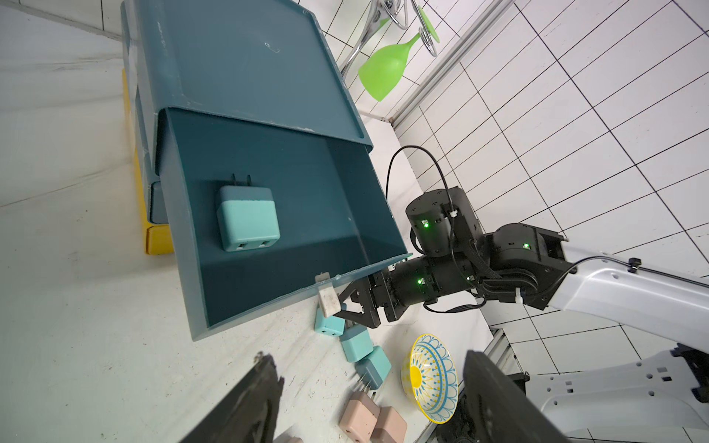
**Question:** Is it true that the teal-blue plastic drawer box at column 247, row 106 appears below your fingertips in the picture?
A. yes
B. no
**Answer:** B

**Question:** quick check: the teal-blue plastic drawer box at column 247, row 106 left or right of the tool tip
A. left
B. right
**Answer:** A

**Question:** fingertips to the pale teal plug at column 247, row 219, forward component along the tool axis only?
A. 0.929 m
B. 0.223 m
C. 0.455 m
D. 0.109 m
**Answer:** D

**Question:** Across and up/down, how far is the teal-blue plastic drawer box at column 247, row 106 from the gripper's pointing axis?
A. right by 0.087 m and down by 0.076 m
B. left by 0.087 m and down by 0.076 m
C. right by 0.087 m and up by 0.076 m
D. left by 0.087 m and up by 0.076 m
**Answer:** D

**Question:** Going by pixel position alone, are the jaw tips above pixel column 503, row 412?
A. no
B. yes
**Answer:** B

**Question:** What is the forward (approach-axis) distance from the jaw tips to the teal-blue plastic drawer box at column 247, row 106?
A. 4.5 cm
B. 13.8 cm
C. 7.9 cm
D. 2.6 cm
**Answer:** B

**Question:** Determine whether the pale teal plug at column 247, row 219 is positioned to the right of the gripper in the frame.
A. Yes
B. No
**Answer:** B

